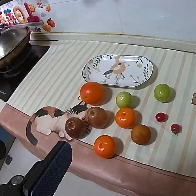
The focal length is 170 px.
Question: How far is the surface at (14, 112) from me, looking through this camera? Tell me briefly.
Answer: The surface at (14, 112) is at a depth of 72.4cm.

Question: How far is the surface at (9, 42) from me, looking through this camera? Tell me briefly.
Answer: The surface at (9, 42) is at a depth of 80.0cm.

Question: How far is the empty floral plate @ (94, 67) from me, looking through this camera? Tell me briefly.
Answer: The empty floral plate @ (94, 67) is at a depth of 71.2cm.

Question: How far is the surface at (20, 169) from me, looking through this camera? Tell me briefly.
Answer: The surface at (20, 169) is at a depth of 144.6cm.

Question: How far is the surface at (53, 119) from me, looking through this camera? Tell me briefly.
Answer: The surface at (53, 119) is at a depth of 62.6cm.

Question: How far is the surface at (83, 182) from me, looking through this camera? Tell me briefly.
Answer: The surface at (83, 182) is at a depth of 121.1cm.

